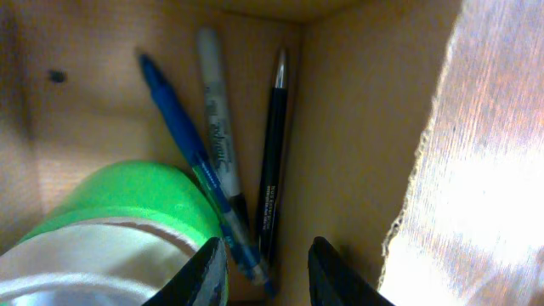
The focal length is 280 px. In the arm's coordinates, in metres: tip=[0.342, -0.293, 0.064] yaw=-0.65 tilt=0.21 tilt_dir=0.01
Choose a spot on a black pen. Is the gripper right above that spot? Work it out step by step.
Black pen: at (267, 208)
Spot straight below the gripper: (251, 171)
Gap right in the picture ≈ 0.008 m
Gap up in the picture ≈ -0.023 m
Picture right, in the arm's axes = (cos(yaw), sin(yaw)) = (cos(-0.65), sin(-0.65)) = (0.796, -0.605)
Picture up, in the arm's axes = (-sin(yaw), cos(yaw)) = (0.605, 0.796)
Move = gap right × picture right + gap up × picture up = 0.008 × (0.796, -0.605) + (-0.023) × (0.605, 0.796) = (-0.008, -0.023) m
New position = tip + move = (0.342, -0.293) + (-0.008, -0.023) = (0.334, -0.316) m
Distance to move = √((-0.008)² + (-0.023)²) = 0.024 m
Lined up (within 0.02 m)? 0.024 ≥ 0.02, so no
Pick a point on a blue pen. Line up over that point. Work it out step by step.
Blue pen: at (246, 256)
Spot straight below the gripper: (251, 171)
Gap right in the picture ≈ -0.005 m
Gap up in the picture ≈ -0.049 m
Picture right, in the arm's axes = (cos(yaw), sin(yaw)) = (cos(-0.65), sin(-0.65)) = (0.796, -0.605)
Picture up, in the arm's axes = (-sin(yaw), cos(yaw)) = (0.605, 0.796)
Move = gap right × picture right + gap up × picture up = -0.005 × (0.796, -0.605) + (-0.049) × (0.605, 0.796) = (-0.034, -0.036) m
New position = tip + move = (0.342, -0.293) + (-0.034, -0.036) = (0.308, -0.329) m
Distance to move = √((-0.034)² + (-0.036)²) = 0.050 m
Lined up to begin with (within 0.02 m)? 0.050 ≥ 0.02, so no
